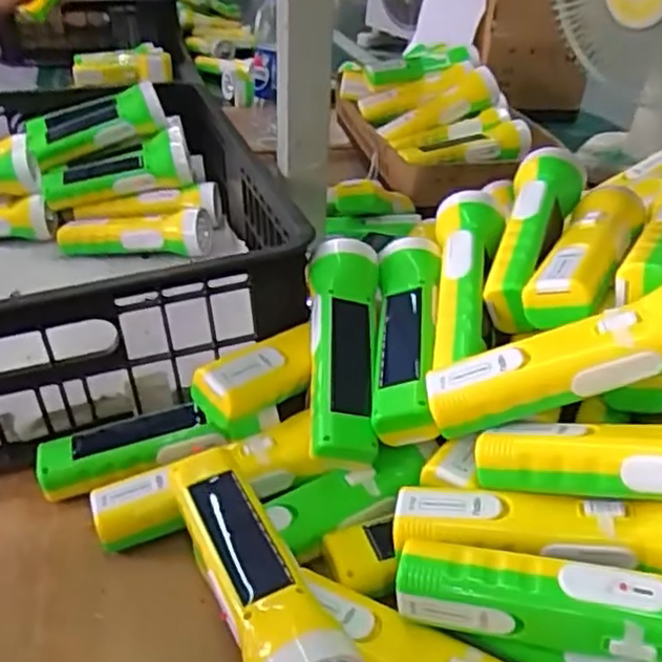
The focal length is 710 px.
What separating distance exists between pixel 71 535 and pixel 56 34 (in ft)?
4.904

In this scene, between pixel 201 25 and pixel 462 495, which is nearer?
pixel 462 495

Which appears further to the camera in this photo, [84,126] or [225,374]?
[84,126]

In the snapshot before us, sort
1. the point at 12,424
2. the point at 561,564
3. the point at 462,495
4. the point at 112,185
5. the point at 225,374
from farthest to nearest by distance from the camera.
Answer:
the point at 112,185
the point at 12,424
the point at 225,374
the point at 462,495
the point at 561,564

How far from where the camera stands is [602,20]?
3.630ft

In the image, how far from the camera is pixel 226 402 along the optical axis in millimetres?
461

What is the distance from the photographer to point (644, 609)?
12.53 inches

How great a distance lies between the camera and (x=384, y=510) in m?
0.442

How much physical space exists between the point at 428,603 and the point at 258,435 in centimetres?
18.2

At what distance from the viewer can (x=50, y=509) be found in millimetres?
487

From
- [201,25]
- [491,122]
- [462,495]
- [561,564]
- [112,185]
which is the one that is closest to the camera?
[561,564]

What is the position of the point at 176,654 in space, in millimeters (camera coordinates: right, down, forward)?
(-85, 179, 391)

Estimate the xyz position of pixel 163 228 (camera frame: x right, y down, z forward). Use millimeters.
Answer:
(-186, -113, 799)

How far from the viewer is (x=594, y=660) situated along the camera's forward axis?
34.4cm

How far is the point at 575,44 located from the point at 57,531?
112.2cm

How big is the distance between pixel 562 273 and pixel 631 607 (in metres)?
0.195

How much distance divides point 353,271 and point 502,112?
0.547 m

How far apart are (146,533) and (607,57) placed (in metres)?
1.081

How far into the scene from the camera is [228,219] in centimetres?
86.1

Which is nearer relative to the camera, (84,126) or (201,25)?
(84,126)

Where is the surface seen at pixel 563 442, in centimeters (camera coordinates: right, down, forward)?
(12.5, 6.0, 37.9)

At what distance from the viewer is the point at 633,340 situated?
0.379 meters

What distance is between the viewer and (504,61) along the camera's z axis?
132.7 cm
